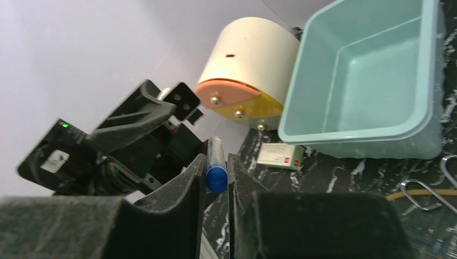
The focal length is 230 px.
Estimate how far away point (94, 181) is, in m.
0.28
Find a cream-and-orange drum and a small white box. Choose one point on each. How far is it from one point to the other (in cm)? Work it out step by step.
Cream-and-orange drum: at (244, 79), depth ≈ 45.9 cm
Small white box: at (279, 155), depth ≈ 54.6 cm
Offset in the image plane ≈ 18.0 cm
Depth offset = 54.6 − 45.9 = 8.7 cm
Straight-line distance = √(offset in the image plane² + depth offset²) = √(18.0² + 8.7²) = 20.0 cm
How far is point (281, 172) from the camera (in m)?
0.57
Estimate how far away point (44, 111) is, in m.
0.56
